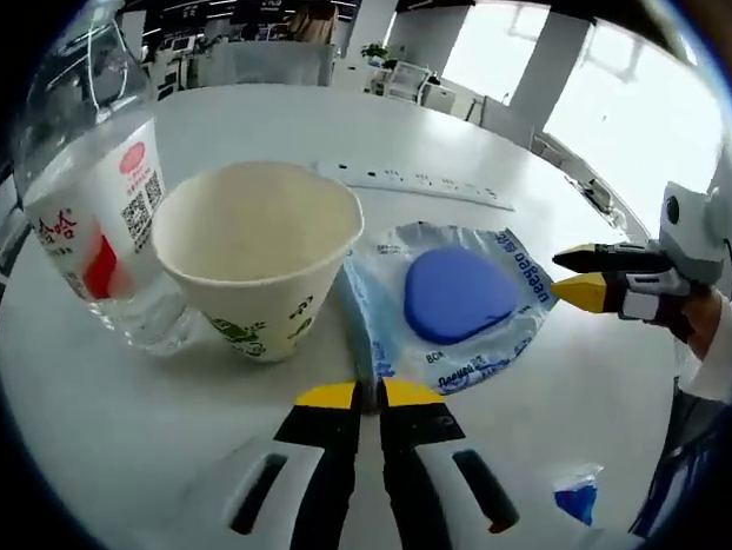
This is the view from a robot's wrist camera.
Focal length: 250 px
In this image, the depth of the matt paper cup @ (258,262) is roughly 115 mm.
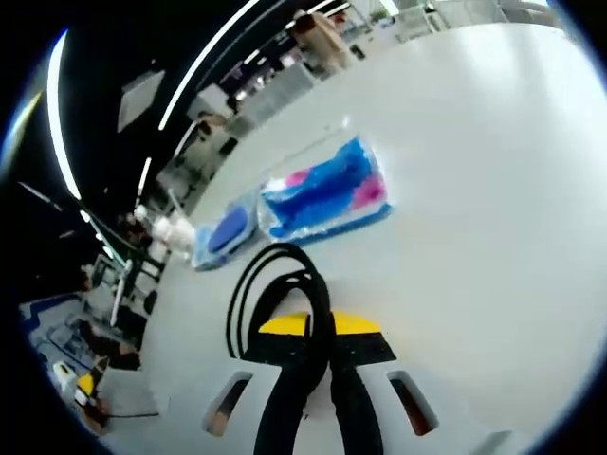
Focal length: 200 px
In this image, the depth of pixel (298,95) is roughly 861 mm.
